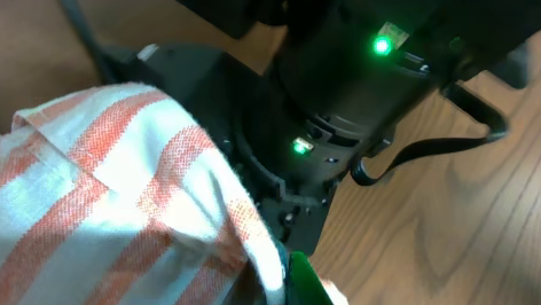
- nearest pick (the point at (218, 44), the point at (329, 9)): point at (329, 9)
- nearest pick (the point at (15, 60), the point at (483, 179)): point at (15, 60)
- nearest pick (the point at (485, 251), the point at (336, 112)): point at (336, 112)
